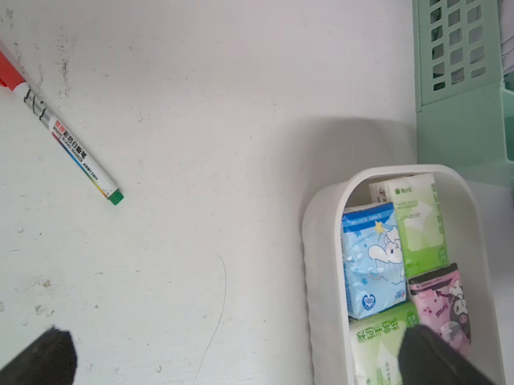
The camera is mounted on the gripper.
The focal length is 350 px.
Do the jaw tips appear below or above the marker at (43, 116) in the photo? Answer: below
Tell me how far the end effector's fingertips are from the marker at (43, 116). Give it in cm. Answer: 21.2 cm
